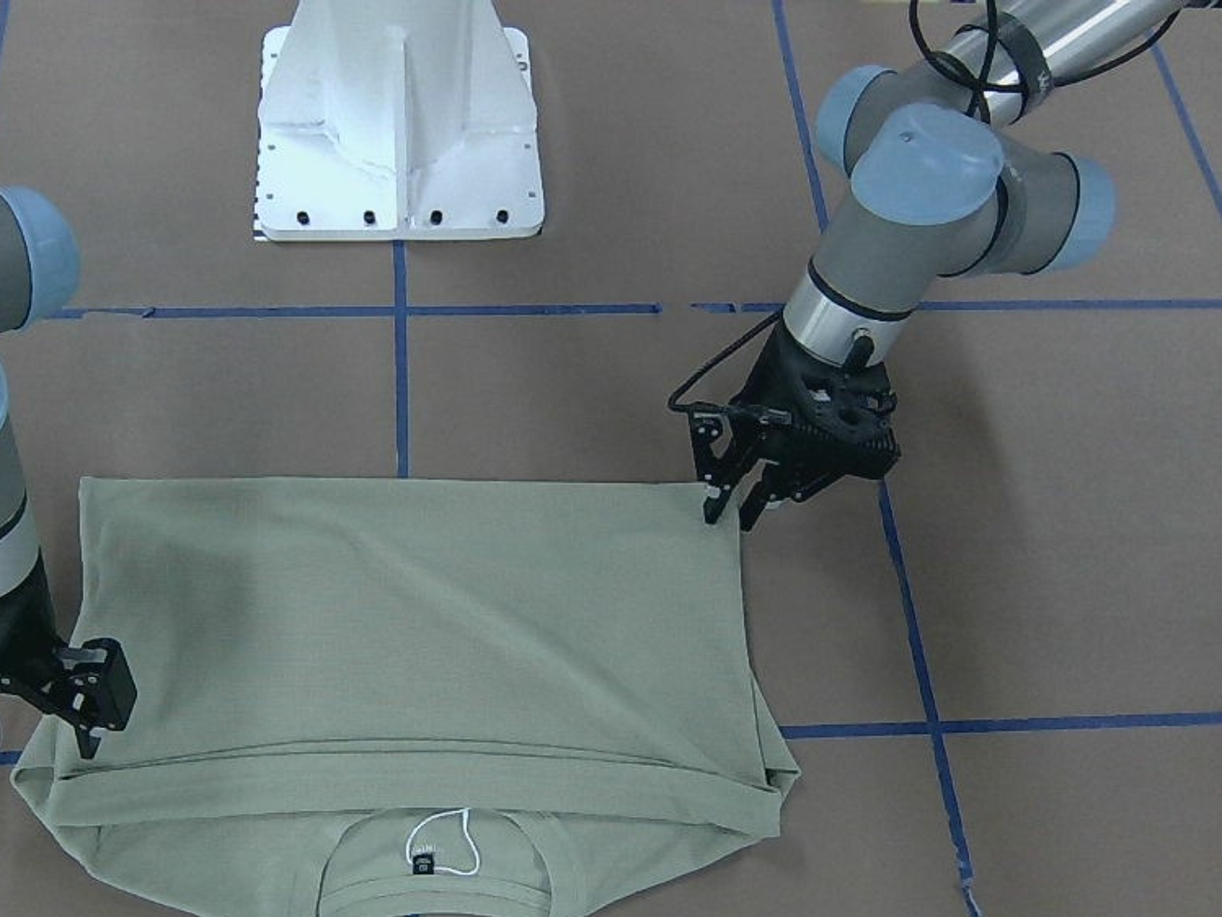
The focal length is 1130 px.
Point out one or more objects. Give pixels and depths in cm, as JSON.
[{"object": "olive green long-sleeve shirt", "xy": [526, 699], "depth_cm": 84.4}, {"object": "white string tag loop", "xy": [421, 863], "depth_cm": 79.0}]
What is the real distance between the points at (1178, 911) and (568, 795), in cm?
44.7
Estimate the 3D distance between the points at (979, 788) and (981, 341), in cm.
42.0
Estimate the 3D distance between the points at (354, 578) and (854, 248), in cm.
42.8
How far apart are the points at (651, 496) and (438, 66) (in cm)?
40.9
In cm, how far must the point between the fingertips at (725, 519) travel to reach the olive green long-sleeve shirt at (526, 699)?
22.3
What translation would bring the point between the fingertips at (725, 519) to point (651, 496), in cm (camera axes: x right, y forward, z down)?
-5.8, 1.0, -1.9
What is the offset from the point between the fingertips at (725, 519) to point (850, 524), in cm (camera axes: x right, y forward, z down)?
10.8, 2.1, 0.3
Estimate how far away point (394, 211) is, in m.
1.017
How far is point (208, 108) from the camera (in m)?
1.086
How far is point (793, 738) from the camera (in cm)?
84.7
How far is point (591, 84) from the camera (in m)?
1.129
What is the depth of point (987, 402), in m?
0.986
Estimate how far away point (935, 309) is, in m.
1.025
